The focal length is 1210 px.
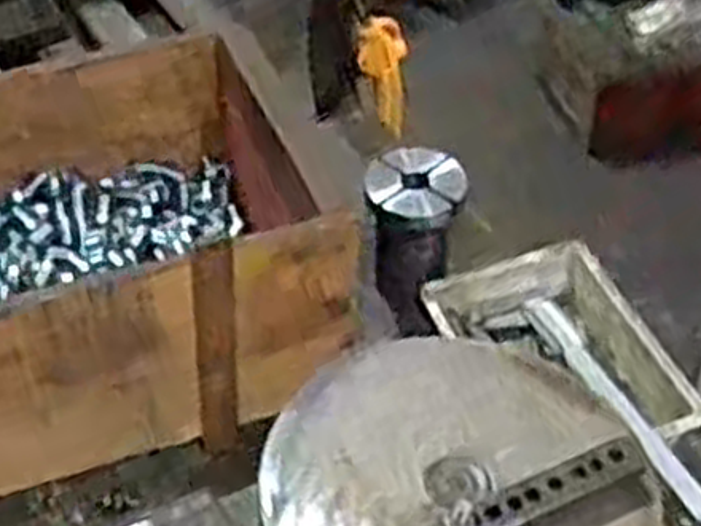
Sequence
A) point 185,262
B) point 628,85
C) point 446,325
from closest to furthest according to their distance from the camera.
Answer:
point 185,262 → point 446,325 → point 628,85

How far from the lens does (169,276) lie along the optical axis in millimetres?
678

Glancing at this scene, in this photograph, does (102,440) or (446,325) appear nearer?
(102,440)

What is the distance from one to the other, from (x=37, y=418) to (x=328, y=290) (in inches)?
7.48

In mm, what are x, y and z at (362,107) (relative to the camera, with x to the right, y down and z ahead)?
(10, -137, 1067)

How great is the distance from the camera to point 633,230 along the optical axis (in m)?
2.312

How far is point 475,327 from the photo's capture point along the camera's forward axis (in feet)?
2.747

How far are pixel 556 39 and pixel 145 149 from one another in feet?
5.167

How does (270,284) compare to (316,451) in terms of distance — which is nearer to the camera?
(316,451)

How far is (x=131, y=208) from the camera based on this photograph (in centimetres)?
85.8

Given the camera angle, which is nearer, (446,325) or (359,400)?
(359,400)

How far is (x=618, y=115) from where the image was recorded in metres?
2.271

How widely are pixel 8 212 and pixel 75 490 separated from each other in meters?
0.212

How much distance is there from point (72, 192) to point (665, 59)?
5.173 feet

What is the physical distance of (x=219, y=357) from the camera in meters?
0.733

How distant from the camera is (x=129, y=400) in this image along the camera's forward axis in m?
0.728

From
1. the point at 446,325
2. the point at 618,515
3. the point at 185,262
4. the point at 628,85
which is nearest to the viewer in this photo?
the point at 618,515

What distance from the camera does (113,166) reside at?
88.0 cm

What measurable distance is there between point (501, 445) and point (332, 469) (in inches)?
3.30

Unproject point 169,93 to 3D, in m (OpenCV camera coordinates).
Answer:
(-0.132, -0.124, 0.880)

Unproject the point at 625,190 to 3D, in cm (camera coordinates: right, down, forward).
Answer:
(51.9, -13.7, 230.4)

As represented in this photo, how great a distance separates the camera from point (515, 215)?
2.493 meters

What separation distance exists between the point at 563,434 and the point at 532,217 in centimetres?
189.7
